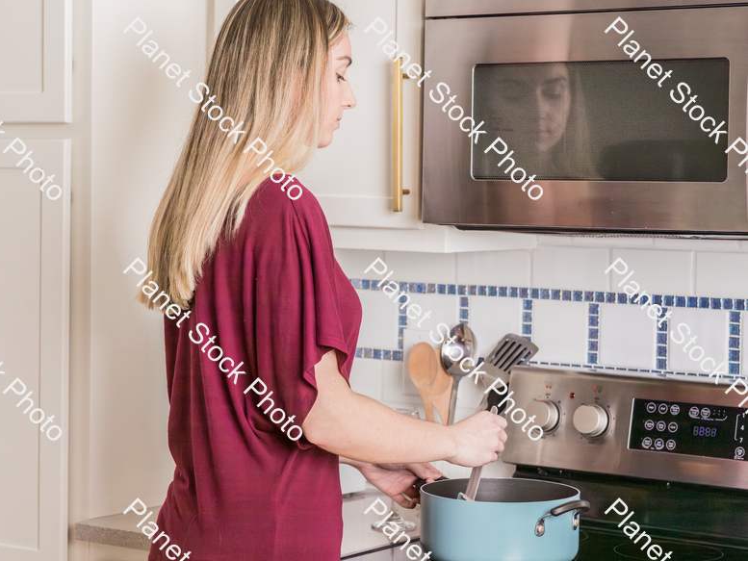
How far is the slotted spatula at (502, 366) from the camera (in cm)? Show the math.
Edge pixels: (528, 339), (477, 411)
True size parallel to the image plane ≈ 16.3 cm
Size in pixels = √((528 - 477)² + (411 - 339)²) = 88 px
Focal length ≈ 2000 px
Depth = focal length · true size / size in pixels = 2000 · 16.3 / 88 = 370.5 cm
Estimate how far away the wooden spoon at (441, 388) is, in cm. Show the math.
Edge pixels: (438, 359), (445, 425)
True size parallel to the image plane ≈ 12.4 cm
Size in pixels = √((445 - 438)² + (425 - 359)²) = 66 px
Depth = focal length · true size / size in pixels = 2000 · 12.4 / 66 = 375.8 cm
